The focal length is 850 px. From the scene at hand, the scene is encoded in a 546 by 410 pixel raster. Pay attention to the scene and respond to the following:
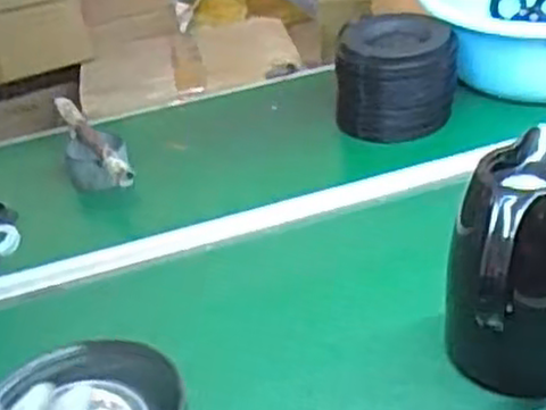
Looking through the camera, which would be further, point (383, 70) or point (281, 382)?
point (383, 70)

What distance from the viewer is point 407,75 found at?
1.102 m

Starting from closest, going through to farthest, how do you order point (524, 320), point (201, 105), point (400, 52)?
point (524, 320) < point (400, 52) < point (201, 105)

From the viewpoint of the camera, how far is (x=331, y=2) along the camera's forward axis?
2.676m

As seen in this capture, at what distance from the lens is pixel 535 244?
666mm

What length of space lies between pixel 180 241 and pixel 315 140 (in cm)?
33.1

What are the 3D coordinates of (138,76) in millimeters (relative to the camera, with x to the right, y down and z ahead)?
(-253, -242, 1625)

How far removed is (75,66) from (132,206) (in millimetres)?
642

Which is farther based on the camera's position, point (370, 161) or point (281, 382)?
point (370, 161)

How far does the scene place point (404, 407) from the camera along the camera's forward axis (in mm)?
712

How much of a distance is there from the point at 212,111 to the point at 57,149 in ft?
0.711

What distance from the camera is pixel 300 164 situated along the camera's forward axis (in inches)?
48.02

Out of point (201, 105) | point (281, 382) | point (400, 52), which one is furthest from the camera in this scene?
point (201, 105)

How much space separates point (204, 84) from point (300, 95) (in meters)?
0.400

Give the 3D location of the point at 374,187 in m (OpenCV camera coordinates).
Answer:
(0.122, -0.021, 1.014)

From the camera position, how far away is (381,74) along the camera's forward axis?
1096mm

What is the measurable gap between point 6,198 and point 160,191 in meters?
0.206

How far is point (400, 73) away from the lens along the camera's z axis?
109.8cm

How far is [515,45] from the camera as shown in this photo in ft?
3.891

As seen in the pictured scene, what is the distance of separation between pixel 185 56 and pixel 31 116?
42.7cm

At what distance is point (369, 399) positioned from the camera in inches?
28.61

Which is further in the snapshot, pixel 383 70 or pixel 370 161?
pixel 370 161

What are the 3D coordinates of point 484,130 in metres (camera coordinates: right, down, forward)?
(0.306, -0.109, 1.217)
